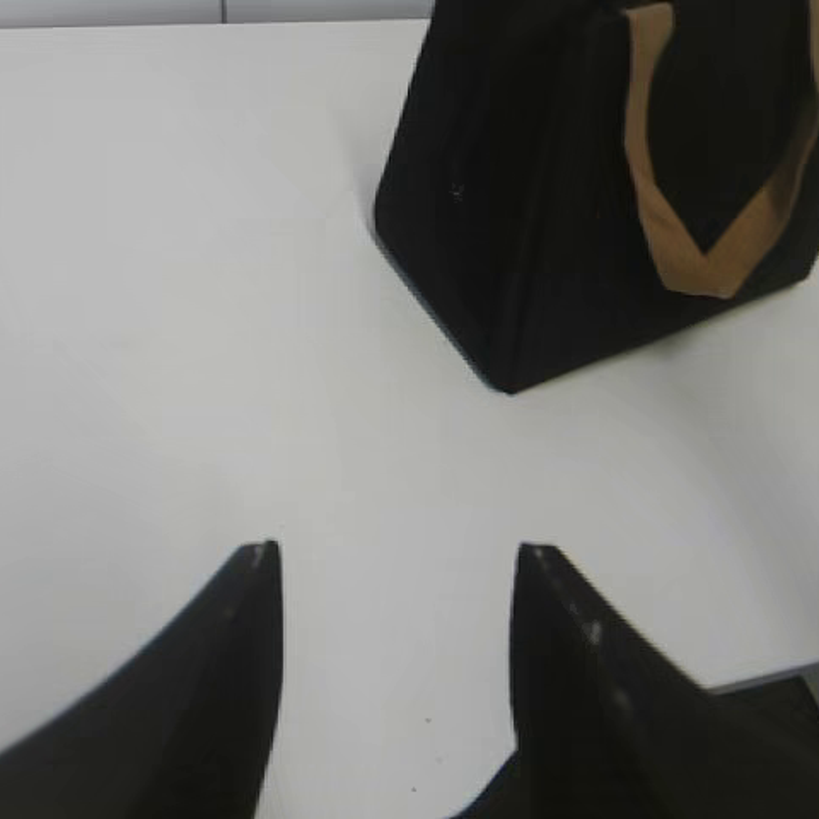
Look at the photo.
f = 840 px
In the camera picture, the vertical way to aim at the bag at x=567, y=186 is up.
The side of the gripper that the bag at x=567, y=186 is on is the right.
